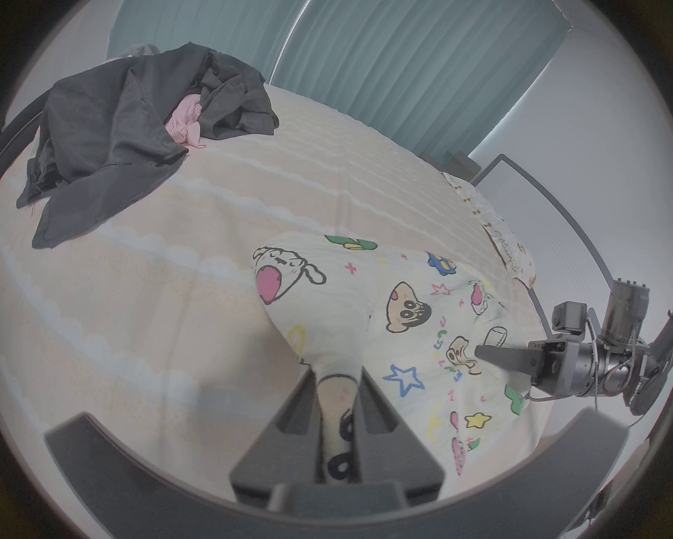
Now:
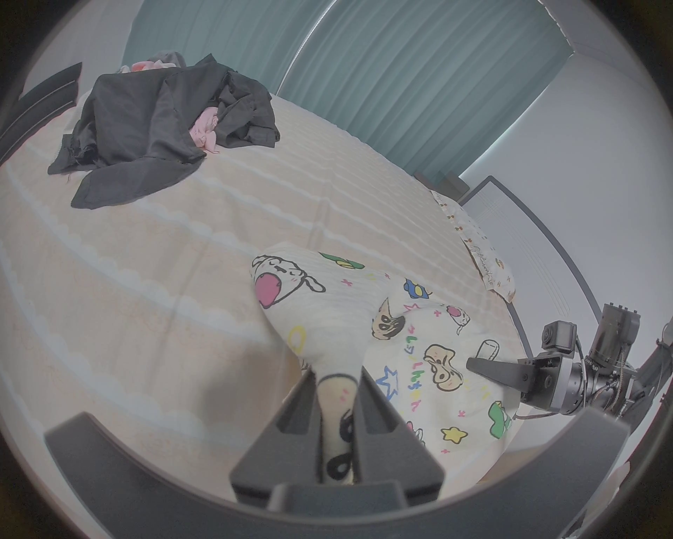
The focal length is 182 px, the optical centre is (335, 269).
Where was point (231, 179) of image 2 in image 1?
[221, 177]
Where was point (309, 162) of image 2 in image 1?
[316, 149]
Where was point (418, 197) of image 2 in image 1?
[433, 181]
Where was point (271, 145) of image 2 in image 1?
[270, 133]
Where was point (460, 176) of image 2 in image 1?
[469, 155]
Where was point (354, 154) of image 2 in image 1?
[362, 138]
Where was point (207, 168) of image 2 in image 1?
[190, 168]
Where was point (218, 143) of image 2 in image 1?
[203, 135]
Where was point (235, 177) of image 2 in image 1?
[227, 174]
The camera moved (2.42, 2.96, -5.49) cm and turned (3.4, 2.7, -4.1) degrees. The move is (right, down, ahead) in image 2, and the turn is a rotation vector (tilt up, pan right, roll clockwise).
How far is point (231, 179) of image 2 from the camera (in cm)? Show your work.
In image 1: (221, 177)
Lens distortion: too large to triangulate
Depth ≈ 21.2 cm
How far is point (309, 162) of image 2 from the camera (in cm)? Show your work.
In image 1: (316, 149)
Lens distortion: too large to triangulate
Depth ≈ 36.4 cm
